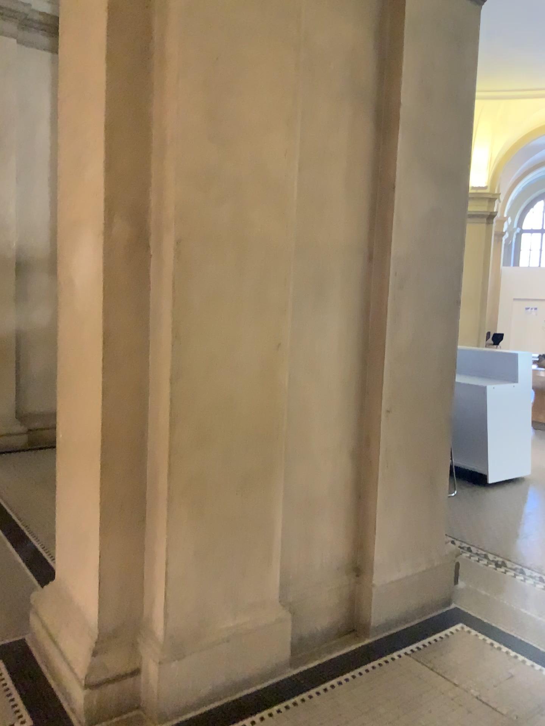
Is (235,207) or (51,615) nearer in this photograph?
(235,207)

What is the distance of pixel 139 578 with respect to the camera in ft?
7.60

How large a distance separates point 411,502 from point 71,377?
171 centimetres

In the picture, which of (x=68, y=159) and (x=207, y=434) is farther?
(x=68, y=159)

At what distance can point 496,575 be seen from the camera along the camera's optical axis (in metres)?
3.57

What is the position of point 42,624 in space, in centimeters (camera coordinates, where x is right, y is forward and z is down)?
(-96, 254, 113)

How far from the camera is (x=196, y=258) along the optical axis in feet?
7.05

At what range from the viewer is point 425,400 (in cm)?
296

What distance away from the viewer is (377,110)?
273 cm

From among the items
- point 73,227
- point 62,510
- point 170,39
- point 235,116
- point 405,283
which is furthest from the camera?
point 405,283

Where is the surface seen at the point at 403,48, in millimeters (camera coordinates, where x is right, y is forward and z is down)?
(587, 2693, -1368)

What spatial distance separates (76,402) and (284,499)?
3.15 feet

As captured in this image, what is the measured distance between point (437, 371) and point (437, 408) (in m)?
0.19

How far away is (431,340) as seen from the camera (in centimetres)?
294

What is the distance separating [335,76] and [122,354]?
4.85 feet

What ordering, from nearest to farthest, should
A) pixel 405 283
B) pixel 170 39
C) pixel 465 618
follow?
pixel 170 39 → pixel 405 283 → pixel 465 618

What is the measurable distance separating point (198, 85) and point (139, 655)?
2.10 meters

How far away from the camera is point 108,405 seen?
2188 mm

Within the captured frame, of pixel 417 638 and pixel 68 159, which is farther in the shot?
pixel 417 638

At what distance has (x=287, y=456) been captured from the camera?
8.61 feet

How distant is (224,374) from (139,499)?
1.89ft

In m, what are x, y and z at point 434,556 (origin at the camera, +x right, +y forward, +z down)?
(0.84, 3.12, 1.04)

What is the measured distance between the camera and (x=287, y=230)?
92.8 inches
